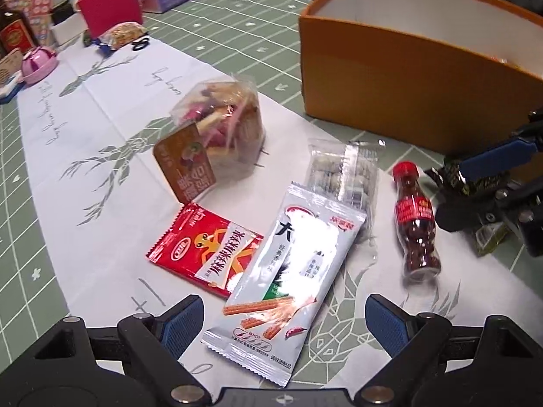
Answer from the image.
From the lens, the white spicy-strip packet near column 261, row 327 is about 20.4 cm away.
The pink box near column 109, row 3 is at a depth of 47.9 cm.
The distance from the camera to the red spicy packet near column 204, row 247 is 24.8 cm.
